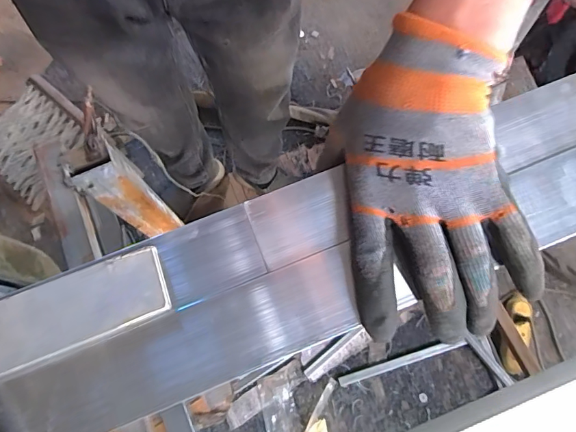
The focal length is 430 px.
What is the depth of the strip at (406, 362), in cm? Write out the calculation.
Edges: (338, 384), (465, 341)
Real span ≈ 33.8 cm
Span in the image = √((465 - 338)² + (384 - 341)²) = 134 px
Depth = focal length × real span / span in the image = 430 × 33.8 / 134 = 108.5 cm
